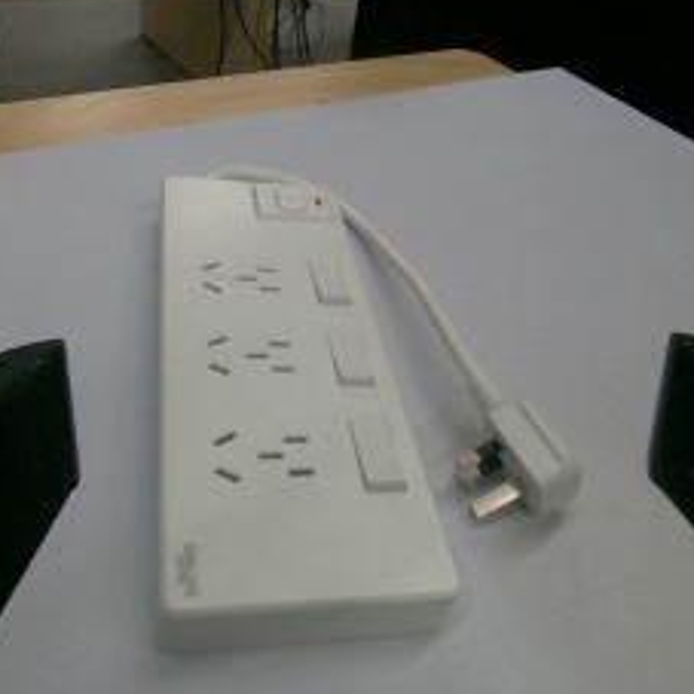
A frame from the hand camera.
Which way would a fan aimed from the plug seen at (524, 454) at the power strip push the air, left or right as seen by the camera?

left

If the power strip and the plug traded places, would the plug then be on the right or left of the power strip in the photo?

left

